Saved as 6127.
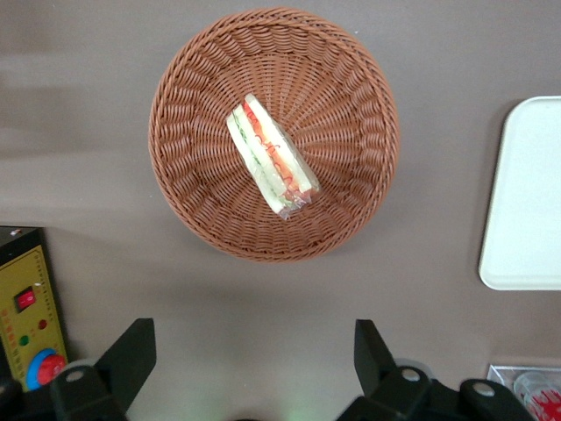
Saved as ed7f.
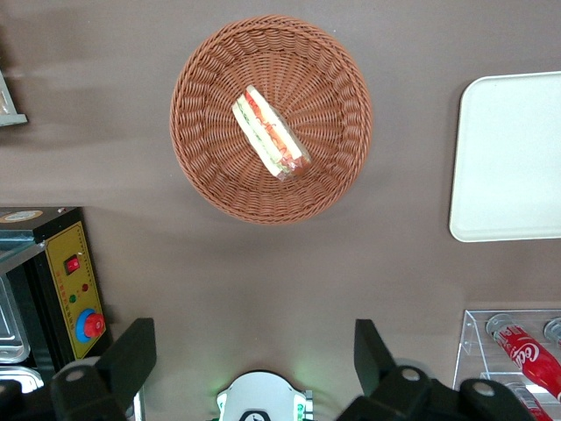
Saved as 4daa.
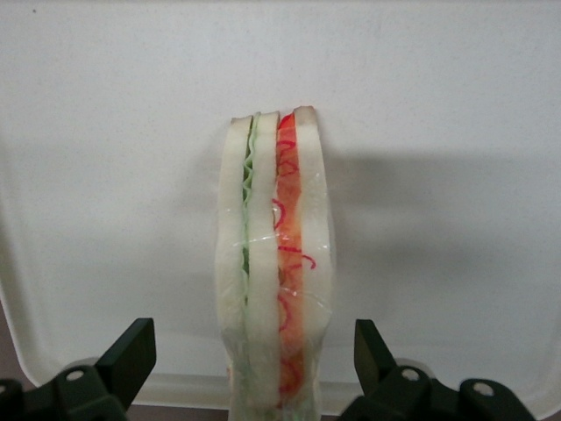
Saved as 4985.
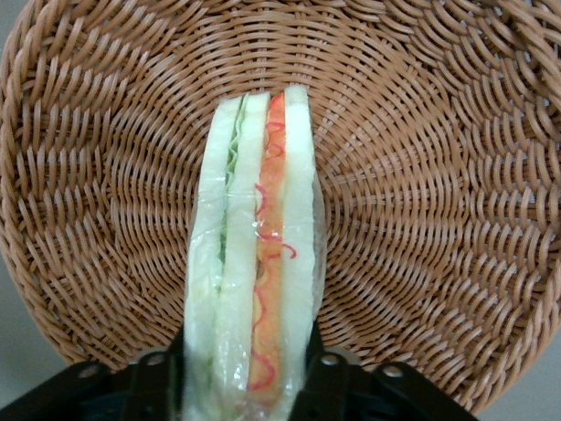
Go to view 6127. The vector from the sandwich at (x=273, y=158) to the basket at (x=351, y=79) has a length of 0.135 m.
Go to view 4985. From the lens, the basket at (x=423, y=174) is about 0.196 m away.
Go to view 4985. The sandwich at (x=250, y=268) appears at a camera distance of 0.127 m.
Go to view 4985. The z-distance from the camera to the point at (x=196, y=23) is 0.190 m.
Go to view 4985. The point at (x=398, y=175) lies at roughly 0.197 m from the camera.
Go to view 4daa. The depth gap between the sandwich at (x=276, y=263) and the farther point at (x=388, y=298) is 0.079 m.
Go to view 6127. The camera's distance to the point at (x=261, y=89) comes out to 0.416 m.
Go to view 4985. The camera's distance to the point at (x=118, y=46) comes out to 0.183 m.
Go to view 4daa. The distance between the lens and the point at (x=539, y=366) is 0.228 m.
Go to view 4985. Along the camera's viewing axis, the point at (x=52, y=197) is 0.199 m out.
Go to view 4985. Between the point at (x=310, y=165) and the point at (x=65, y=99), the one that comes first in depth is the point at (x=310, y=165).
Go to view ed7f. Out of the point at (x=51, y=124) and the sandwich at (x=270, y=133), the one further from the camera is the point at (x=51, y=124).
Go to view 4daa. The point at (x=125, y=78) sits 0.184 m from the camera.
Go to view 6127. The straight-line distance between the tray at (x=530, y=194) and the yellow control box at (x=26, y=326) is 0.716 m.
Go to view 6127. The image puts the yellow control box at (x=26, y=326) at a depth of 0.474 m.
